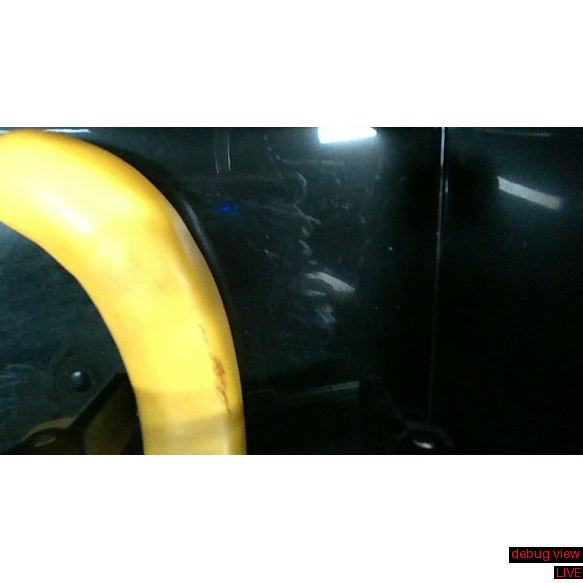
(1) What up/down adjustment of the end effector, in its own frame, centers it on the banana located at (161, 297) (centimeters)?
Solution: up by 5.1 centimetres
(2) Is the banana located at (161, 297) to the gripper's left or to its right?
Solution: left
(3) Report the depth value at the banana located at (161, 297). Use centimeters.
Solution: 12.1 centimetres
